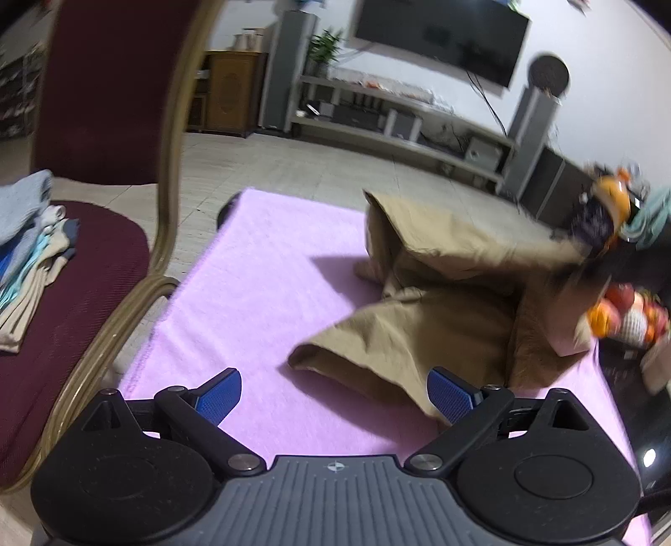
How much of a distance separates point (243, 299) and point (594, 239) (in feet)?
1.79

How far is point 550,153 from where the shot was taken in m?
1.74

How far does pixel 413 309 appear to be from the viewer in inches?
11.45

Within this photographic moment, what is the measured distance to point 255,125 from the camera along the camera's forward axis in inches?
75.91

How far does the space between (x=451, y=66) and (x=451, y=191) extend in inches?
38.25

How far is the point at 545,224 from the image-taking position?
6.404 ft

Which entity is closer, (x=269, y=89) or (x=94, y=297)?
(x=94, y=297)

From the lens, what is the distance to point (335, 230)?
47.8 cm

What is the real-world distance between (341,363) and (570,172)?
236.5 centimetres

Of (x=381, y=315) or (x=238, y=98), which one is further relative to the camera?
(x=238, y=98)

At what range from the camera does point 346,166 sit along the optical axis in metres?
1.76

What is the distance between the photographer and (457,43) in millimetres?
1518

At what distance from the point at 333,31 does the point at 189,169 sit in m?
1.42

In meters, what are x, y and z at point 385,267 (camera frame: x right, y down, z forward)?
(0.054, -0.032, 0.351)

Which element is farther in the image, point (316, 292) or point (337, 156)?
point (337, 156)

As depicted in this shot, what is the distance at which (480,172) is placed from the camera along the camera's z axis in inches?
77.33

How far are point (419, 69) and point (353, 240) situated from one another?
2.05 metres

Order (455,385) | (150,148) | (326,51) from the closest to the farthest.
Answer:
(455,385) → (150,148) → (326,51)

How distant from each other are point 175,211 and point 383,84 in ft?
6.73

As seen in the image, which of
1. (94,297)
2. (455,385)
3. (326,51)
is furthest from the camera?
(326,51)

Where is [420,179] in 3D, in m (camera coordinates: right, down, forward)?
(0.546, -0.771, 1.916)

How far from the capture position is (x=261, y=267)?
0.38 m

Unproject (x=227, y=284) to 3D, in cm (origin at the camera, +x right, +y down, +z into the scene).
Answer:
(-12.7, -1.4, 34.6)
